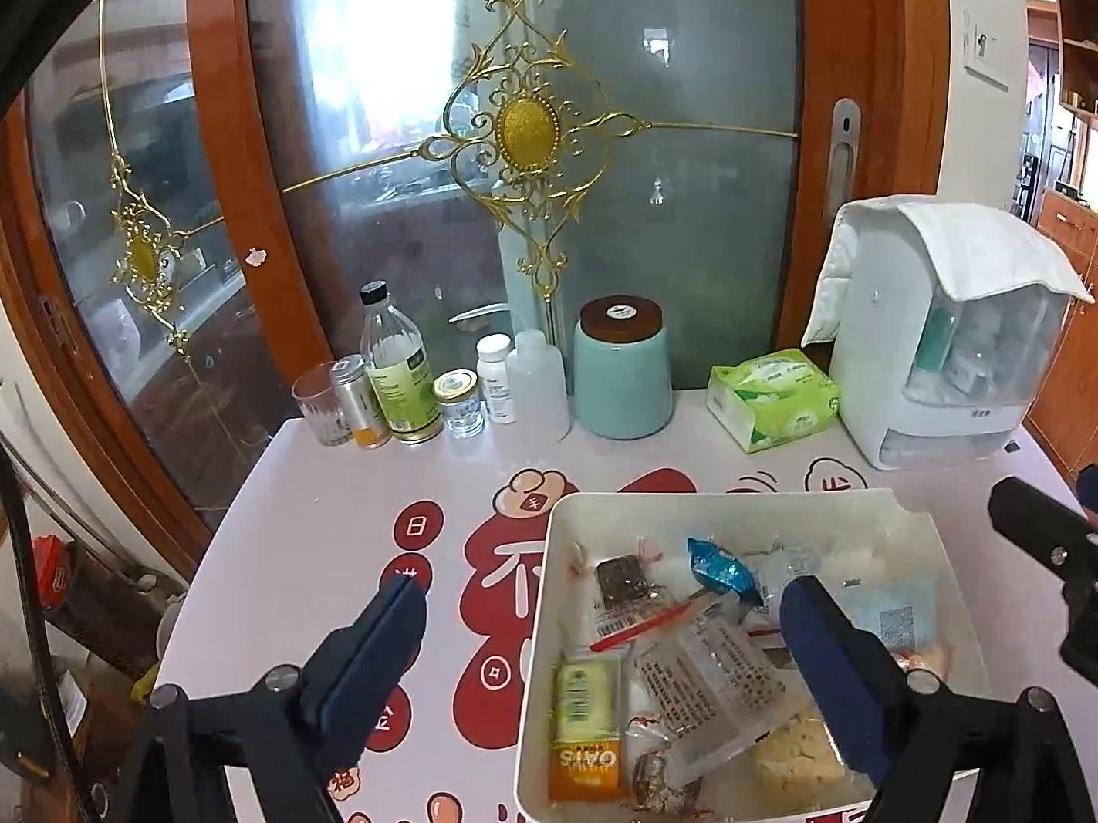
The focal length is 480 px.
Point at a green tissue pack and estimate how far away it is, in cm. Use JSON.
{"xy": [771, 399], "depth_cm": 46.9}
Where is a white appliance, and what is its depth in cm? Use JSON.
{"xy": [947, 345], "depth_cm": 36.5}
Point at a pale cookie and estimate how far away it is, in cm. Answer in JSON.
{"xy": [796, 758], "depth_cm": 23.6}
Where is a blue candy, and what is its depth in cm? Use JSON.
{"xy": [716, 565], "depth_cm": 35.3}
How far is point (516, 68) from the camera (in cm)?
34.5
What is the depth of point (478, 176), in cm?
42.3
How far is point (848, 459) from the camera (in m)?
0.483
